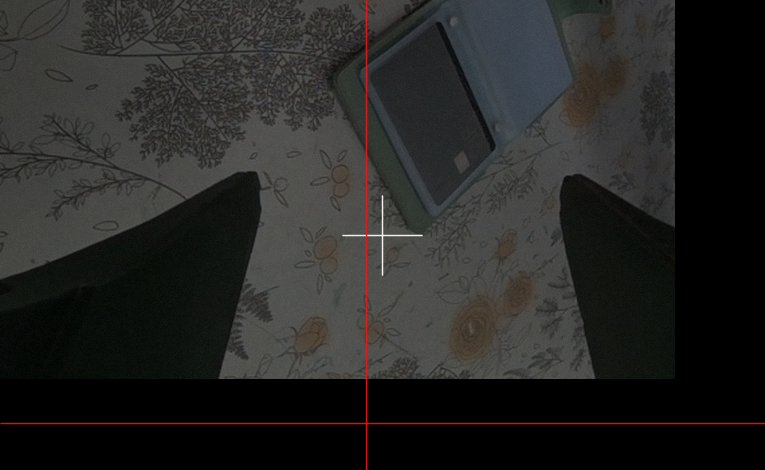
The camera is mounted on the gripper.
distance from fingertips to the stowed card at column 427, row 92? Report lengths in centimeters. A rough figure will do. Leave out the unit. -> 15
